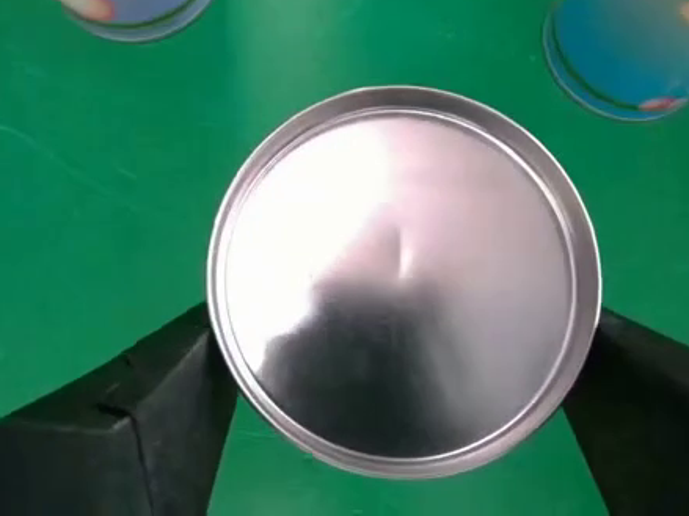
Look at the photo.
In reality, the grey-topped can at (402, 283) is seven centimetres wide.
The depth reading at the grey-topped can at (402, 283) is nine centimetres.
